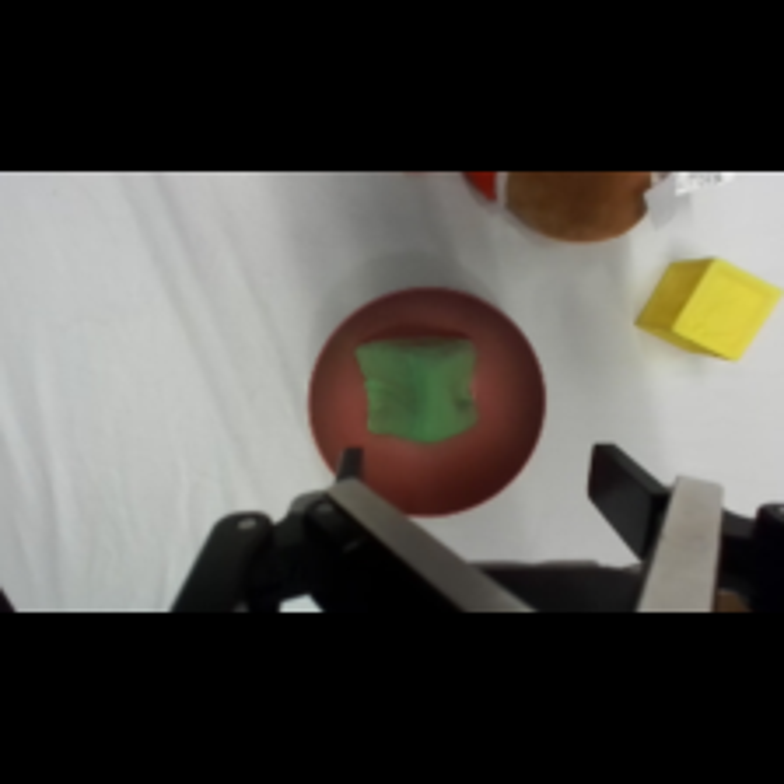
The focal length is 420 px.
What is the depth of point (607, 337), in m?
0.351
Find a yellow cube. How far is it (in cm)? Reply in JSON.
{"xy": [708, 306], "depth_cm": 29.5}
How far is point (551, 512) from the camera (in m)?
0.389
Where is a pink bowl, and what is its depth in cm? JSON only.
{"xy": [509, 446], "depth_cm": 34.0}
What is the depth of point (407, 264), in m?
0.341
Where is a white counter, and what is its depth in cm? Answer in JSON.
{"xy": [159, 351], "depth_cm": 36.4}
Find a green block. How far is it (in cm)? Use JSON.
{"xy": [418, 386], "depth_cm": 33.7}
